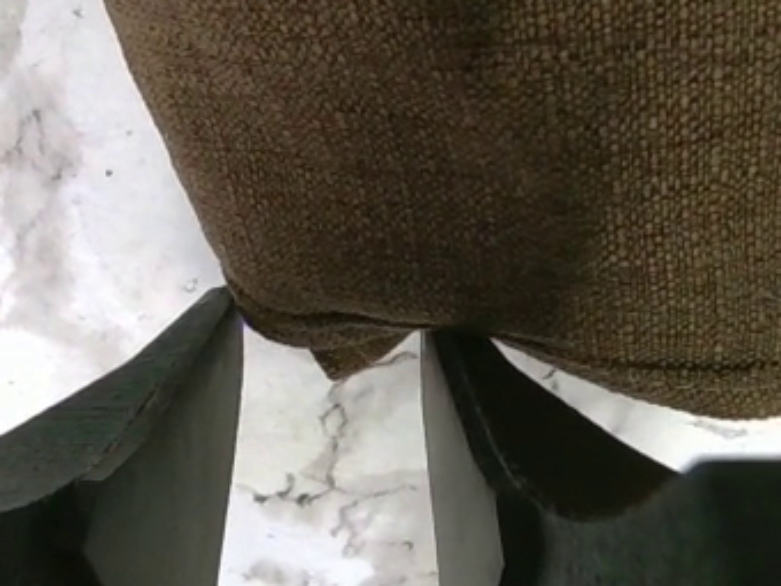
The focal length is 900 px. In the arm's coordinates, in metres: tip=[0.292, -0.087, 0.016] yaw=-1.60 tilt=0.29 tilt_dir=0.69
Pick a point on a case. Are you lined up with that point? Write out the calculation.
Case: pixel (501, 5)
Spot straight below the gripper: (329, 311)
Offset right in the picture ≈ 0.024 m
Offset up in the picture ≈ 0.069 m
Picture right, in the arm's axes = (cos(yaw), sin(yaw)) = (cos(-1.60), sin(-1.60)) = (-0.029, -1.000)
Picture up, in the arm's axes = (-sin(yaw), cos(yaw)) = (1.000, -0.029)
Move = offset right × picture right + offset up × picture up = 0.024 × (-0.029, -1.000) + 0.069 × (1.000, -0.029) = (0.068, -0.026) m
New position = tip + move = (0.292, -0.087) + (0.068, -0.026) = (0.360, -0.113) m
Length of the move = √(0.068² + (-0.026)²) = 0.073 m
Lined up (within 0.02 m)? 0.073 ≥ 0.02, so no
